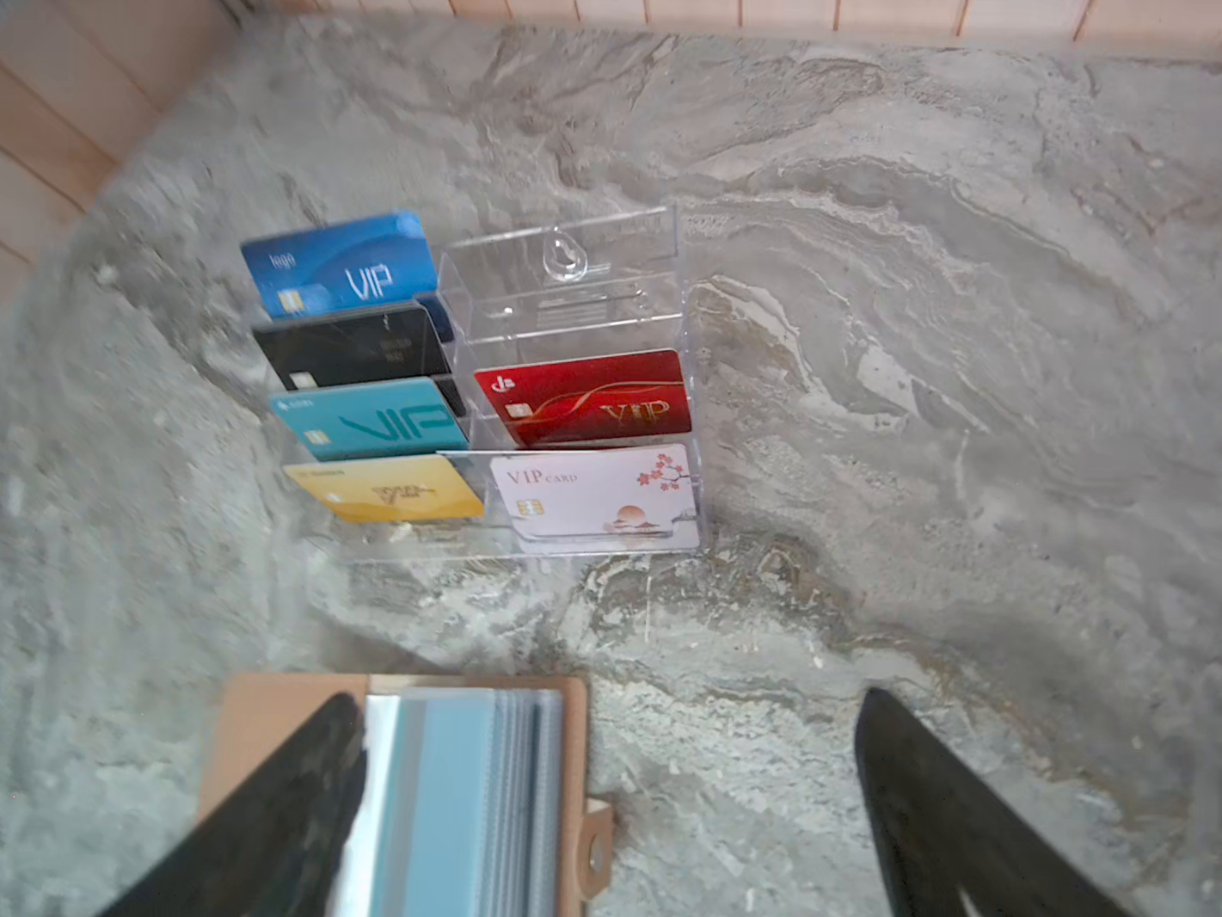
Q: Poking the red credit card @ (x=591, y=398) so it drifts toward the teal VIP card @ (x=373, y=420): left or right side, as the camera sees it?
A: Right.
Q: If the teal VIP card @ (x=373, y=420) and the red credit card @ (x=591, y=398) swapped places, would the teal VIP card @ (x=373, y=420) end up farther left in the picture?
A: No.
